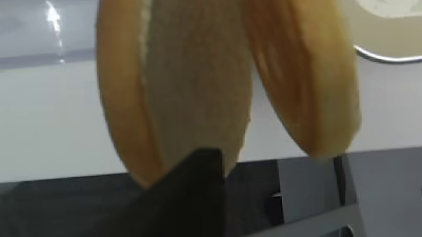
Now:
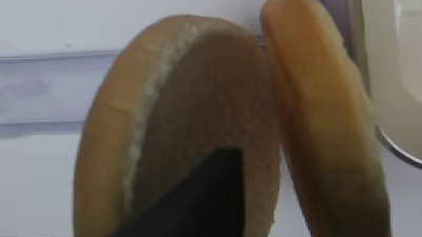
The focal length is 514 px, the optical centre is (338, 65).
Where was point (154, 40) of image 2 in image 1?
out of view
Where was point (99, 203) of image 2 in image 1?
[120, 55]
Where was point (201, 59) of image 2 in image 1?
out of view
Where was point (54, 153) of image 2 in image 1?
[29, 90]
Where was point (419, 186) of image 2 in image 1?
[370, 92]
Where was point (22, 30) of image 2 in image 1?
out of view
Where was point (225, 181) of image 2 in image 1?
on the gripper
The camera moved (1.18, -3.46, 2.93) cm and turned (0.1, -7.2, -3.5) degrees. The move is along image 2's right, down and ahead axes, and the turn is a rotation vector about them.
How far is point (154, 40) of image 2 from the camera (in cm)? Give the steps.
In image 1: out of view, so can't triangulate
Depth ≈ 12.7 cm
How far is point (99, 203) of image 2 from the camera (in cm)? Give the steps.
In image 1: (120, 55)
Lens distortion: small
Without the rotation = (120, 55) rotated by (-0.1, 7.2, 3.5) degrees = (194, 46)
Shift in y = 46 - 203 = -157 px
Pixels from centre = 46 - 65 = -19 px
Depth = (focal length · move down - pixels from centre · move ahead) / shift = (514 · (-3.46) - (-19) · 2.93) / (-157) = (-1778.44 - (-55.67)) / (-157) = -1722.77 / (-157) = 11.0 cm
